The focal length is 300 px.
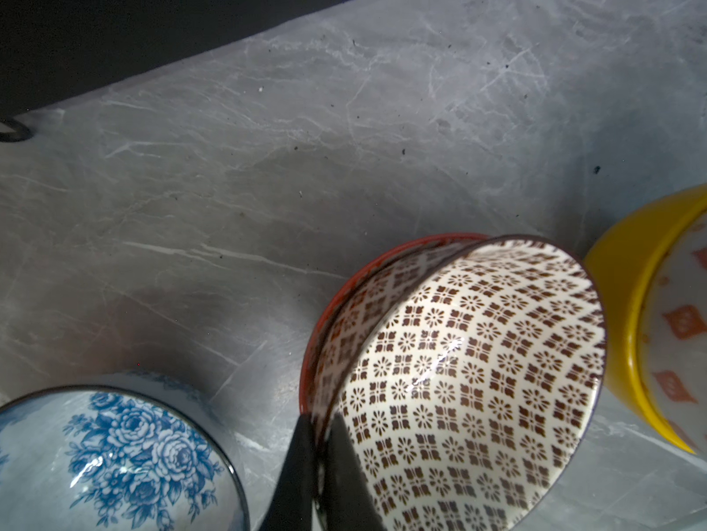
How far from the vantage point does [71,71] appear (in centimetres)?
10.1

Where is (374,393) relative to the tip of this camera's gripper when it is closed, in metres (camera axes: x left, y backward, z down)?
(-0.020, -0.037, 0.003)

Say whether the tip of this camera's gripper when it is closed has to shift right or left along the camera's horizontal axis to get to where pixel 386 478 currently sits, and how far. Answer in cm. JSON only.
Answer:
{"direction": "right", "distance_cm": 2.4}

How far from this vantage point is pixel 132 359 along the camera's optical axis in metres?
0.153

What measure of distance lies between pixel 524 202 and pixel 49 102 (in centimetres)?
23.6

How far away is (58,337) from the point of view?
0.145 meters

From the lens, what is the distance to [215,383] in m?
0.163

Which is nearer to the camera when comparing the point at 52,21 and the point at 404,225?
the point at 52,21

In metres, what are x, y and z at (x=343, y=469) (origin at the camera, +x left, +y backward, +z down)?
(0.003, -0.071, 0.045)

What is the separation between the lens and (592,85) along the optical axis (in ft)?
0.570

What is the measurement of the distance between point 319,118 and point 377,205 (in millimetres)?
52

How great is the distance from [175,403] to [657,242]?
19.5 cm

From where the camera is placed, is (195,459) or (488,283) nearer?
(488,283)

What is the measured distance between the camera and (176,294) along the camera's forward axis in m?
0.152

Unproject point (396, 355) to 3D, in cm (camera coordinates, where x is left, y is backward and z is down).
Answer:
(-1.8, -13.7, 3.8)

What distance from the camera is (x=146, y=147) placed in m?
0.140

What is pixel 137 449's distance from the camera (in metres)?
0.151

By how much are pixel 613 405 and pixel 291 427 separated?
20.0cm

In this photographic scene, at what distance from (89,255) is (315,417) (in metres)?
0.148

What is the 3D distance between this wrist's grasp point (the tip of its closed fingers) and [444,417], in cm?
7.2

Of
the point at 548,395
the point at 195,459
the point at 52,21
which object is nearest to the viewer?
the point at 52,21

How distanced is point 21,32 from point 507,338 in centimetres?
20.1

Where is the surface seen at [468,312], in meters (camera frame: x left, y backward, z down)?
(-0.049, -0.137, 0.019)

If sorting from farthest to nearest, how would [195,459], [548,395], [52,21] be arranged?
[195,459]
[548,395]
[52,21]

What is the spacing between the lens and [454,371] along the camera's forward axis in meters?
0.145

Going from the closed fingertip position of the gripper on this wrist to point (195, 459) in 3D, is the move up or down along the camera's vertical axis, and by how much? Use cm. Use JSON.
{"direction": "down", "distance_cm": 4.9}

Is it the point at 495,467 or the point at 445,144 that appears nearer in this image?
the point at 495,467
